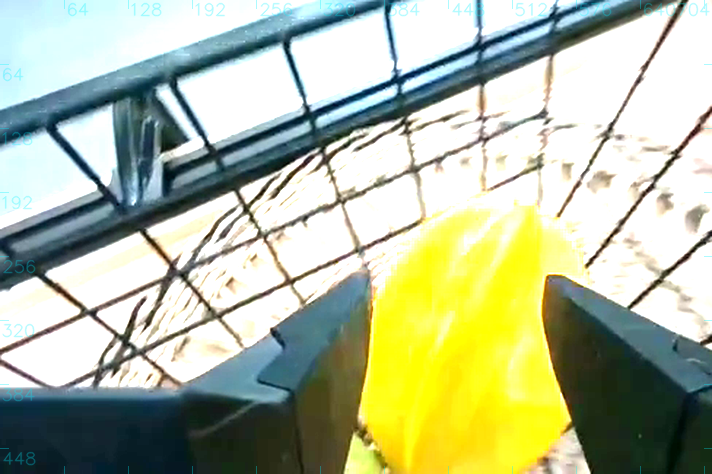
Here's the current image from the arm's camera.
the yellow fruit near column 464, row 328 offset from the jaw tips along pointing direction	19 millimetres
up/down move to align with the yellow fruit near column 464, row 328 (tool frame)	21 millimetres down
